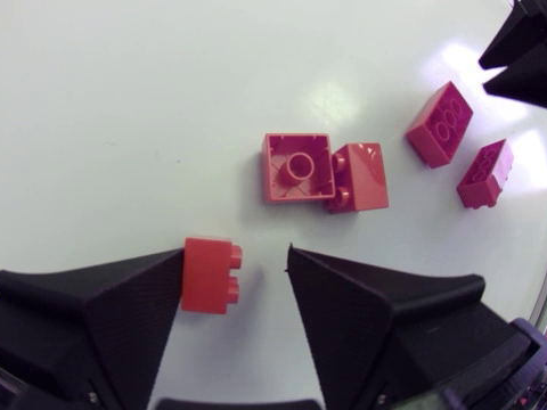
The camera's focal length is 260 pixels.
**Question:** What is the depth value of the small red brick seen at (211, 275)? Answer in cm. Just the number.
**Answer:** 11.4

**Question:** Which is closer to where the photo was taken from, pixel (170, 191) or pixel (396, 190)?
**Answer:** pixel (170, 191)

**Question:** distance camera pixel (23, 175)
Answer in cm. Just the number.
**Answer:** 11.1

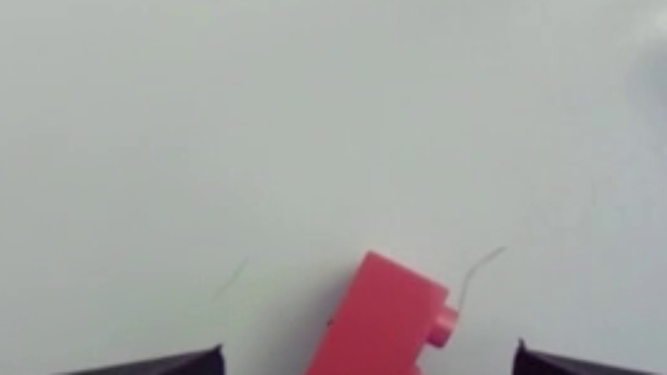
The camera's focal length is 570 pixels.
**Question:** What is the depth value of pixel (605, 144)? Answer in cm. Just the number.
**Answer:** 14.8

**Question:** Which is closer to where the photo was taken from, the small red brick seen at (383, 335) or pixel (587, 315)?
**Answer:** small red brick seen at (383, 335)

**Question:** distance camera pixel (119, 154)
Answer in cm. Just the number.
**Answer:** 15.9

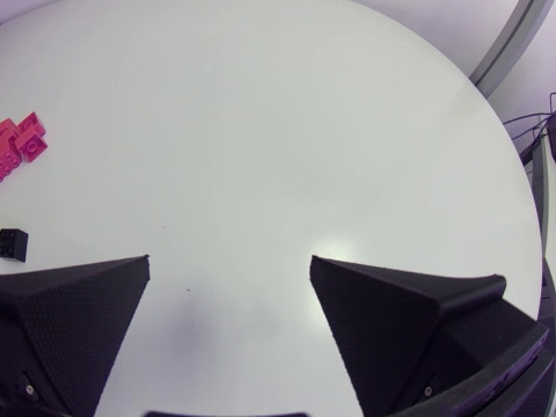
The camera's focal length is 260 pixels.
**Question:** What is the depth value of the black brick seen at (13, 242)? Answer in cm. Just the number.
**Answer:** 15.4

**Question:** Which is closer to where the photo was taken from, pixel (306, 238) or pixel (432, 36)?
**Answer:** pixel (306, 238)

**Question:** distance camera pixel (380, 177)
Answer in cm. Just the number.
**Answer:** 27.8

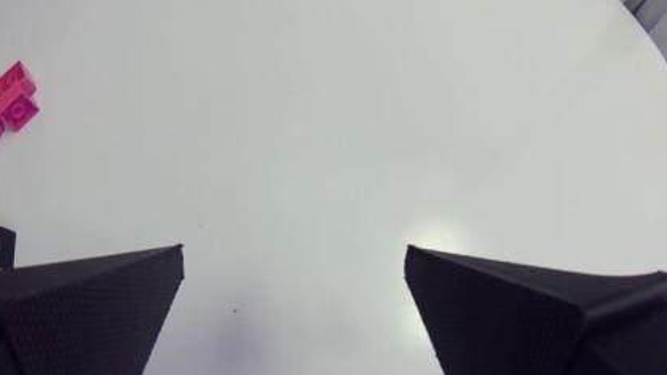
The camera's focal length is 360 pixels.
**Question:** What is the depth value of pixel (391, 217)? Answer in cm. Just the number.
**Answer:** 23.9

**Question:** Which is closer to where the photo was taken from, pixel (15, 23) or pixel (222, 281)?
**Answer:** pixel (222, 281)

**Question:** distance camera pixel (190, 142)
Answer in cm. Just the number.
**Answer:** 24.1

